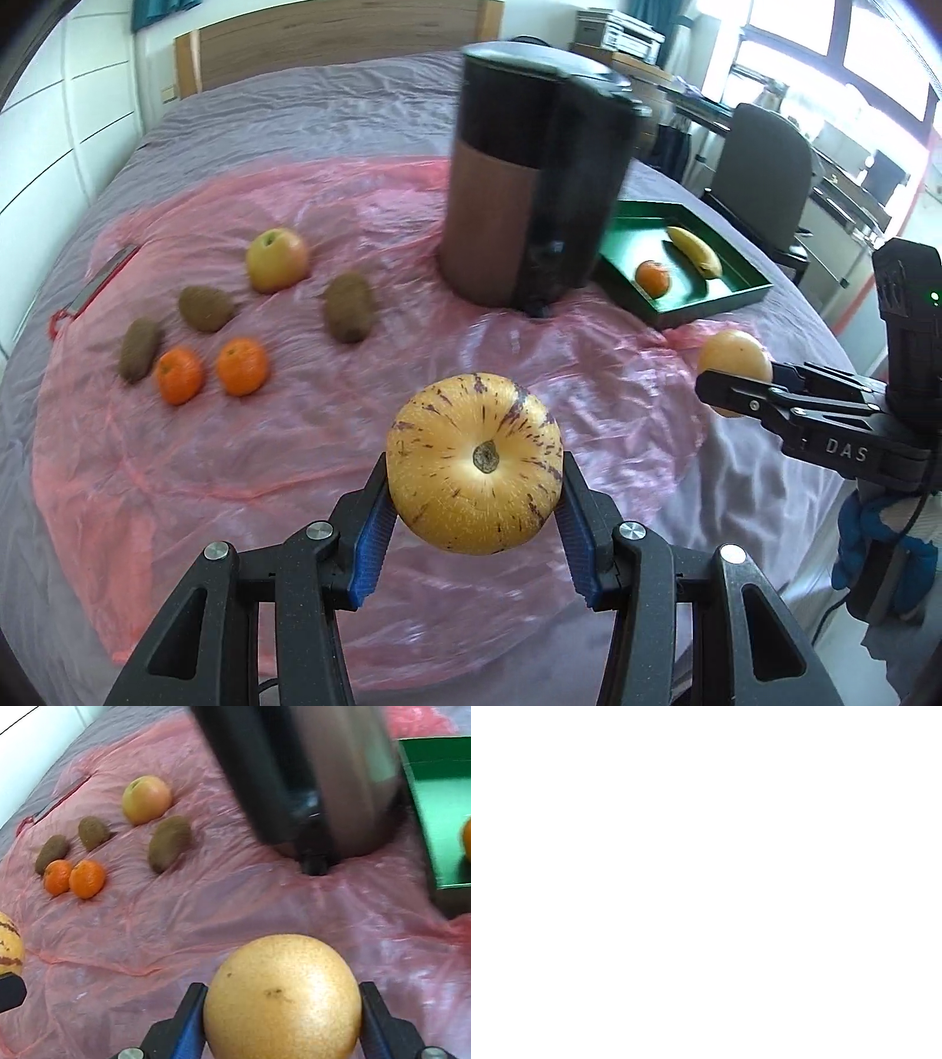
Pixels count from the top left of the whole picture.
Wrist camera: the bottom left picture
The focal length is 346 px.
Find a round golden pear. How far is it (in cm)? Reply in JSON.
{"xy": [282, 1033], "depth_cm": 8.6}
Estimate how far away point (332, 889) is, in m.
0.255
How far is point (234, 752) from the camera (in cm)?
16.1
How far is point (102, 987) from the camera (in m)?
0.257
